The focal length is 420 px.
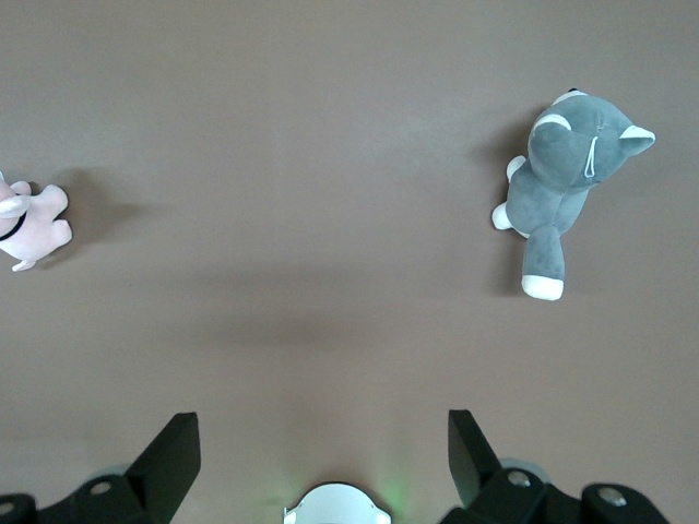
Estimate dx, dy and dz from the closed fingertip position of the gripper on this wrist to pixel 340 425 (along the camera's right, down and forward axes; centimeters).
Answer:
(-1.0, 21.7, 55.8)

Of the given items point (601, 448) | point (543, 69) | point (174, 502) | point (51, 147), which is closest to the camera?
point (174, 502)

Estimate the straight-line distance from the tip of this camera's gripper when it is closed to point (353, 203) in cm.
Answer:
51.8

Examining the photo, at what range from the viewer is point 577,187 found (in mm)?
527

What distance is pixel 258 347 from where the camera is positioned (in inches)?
27.72

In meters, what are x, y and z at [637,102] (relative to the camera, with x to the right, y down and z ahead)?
(0.419, -0.238, 0.615)

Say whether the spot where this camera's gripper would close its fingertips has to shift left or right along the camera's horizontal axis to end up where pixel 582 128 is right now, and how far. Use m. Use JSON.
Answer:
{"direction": "right", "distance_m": 0.277}

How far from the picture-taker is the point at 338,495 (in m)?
0.717

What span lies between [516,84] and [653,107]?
0.205 m

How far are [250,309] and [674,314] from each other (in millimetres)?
680

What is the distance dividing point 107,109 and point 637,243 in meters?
0.847

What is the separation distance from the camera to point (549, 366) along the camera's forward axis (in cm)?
69.0

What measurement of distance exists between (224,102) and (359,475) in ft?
2.160

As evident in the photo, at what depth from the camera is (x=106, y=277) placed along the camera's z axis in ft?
2.278

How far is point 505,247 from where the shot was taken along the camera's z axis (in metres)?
0.659

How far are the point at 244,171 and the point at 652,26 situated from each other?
63.0cm

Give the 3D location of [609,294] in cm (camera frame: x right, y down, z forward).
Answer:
(40.9, 4.8, 66.6)

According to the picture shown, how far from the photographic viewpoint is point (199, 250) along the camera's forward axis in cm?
68.0

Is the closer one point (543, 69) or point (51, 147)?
point (543, 69)

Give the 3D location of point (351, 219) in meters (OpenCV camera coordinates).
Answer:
(-0.002, -0.068, 0.663)

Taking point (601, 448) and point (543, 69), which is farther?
point (601, 448)

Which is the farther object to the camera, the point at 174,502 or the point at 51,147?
the point at 51,147

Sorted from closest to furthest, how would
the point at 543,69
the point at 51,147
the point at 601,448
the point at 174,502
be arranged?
1. the point at 174,502
2. the point at 543,69
3. the point at 51,147
4. the point at 601,448

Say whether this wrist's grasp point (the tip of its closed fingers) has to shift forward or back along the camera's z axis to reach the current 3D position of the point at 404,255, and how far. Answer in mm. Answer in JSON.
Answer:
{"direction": "forward", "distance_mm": 505}

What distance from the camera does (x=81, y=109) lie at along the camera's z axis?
2.131 feet

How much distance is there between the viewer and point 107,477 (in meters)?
0.109

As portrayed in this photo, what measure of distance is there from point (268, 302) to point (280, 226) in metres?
0.127
